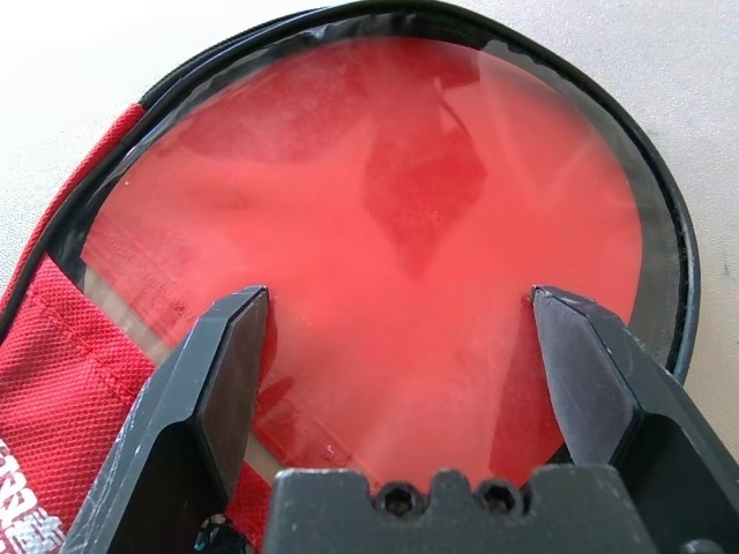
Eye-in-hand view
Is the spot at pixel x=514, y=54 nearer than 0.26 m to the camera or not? yes
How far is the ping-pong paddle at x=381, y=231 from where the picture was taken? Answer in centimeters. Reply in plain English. The estimated depth of the ping-pong paddle at x=381, y=231 from the camera is 13.4 cm.
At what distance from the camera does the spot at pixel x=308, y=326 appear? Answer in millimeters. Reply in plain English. The spot at pixel x=308, y=326 has a depth from the camera of 123 mm.
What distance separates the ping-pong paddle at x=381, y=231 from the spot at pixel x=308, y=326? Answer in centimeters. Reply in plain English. The 3D distance between the ping-pong paddle at x=381, y=231 and the spot at pixel x=308, y=326 comes to 3.5 cm.
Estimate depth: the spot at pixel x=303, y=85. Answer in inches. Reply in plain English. The spot at pixel x=303, y=85 lies at roughly 6.1 in from the camera.
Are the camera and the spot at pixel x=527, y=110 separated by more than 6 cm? yes
